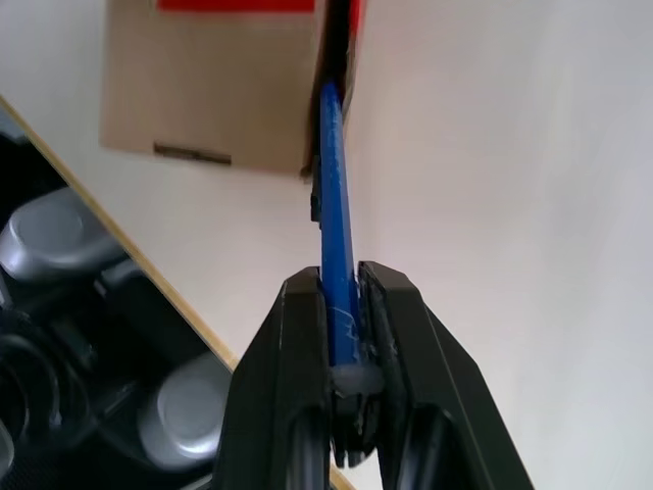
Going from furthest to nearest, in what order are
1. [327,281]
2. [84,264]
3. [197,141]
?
[84,264] → [197,141] → [327,281]

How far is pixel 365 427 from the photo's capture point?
6.5cm

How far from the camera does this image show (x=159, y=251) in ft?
0.719

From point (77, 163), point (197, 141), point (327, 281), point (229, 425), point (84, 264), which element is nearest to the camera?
point (229, 425)

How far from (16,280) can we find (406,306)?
0.456 m

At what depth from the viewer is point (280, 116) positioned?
0.366 feet

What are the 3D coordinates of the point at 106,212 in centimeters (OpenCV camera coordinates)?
(-12.2, -1.7, 22.7)

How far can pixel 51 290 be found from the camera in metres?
0.402

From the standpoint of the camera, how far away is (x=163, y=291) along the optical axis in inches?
8.66

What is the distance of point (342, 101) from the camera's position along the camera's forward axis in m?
0.119

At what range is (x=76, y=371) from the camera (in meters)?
0.366

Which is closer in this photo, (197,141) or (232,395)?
(232,395)

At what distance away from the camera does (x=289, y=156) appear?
11.3 cm

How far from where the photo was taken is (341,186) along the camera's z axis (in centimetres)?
9.4

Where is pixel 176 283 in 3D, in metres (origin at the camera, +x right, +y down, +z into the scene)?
(-0.078, 0.022, 0.217)

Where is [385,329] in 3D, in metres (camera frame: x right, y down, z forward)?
(0.011, 0.015, 0.068)

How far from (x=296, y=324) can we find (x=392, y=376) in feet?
0.059

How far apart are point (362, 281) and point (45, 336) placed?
389 millimetres

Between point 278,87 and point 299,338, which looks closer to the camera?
point 299,338

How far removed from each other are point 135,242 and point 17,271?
0.261 m

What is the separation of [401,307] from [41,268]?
44.0 cm

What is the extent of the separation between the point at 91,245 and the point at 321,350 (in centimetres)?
42.9

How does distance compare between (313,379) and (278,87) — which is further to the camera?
(278,87)
